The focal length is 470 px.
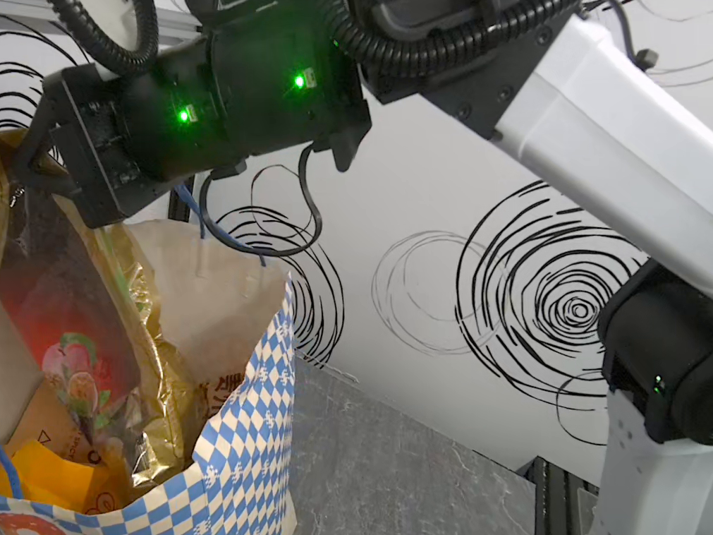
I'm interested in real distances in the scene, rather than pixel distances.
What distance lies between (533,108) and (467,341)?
0.578 meters

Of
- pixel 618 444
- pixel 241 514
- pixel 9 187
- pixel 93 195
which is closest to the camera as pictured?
pixel 93 195

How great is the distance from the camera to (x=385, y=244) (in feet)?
2.524

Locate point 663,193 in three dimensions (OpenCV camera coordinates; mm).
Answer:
(146, -31, 258)

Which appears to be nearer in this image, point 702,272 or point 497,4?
point 497,4

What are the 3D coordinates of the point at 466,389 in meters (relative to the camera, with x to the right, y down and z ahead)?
(0.174, 0.189, 0.789)

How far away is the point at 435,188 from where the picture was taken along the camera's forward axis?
0.724 m

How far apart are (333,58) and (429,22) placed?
39 mm

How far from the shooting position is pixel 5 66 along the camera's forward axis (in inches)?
19.69

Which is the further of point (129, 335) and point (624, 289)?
point (624, 289)

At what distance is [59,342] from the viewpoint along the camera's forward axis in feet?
0.939

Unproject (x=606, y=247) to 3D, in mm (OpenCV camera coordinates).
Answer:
(319, -20, 677)

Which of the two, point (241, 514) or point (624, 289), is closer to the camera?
point (241, 514)

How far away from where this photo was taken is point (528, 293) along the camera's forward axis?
722 mm

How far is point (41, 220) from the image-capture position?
0.266m

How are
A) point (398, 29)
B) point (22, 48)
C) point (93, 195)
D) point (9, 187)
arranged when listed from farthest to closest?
point (22, 48)
point (9, 187)
point (93, 195)
point (398, 29)

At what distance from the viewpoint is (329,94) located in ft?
0.683

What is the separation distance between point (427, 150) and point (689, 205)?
47.5cm

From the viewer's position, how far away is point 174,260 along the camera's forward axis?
1.509 feet

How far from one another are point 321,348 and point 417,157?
352mm

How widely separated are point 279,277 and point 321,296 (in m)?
0.401

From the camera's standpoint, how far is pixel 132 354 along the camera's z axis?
28.6 cm

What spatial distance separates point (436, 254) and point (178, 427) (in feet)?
1.713
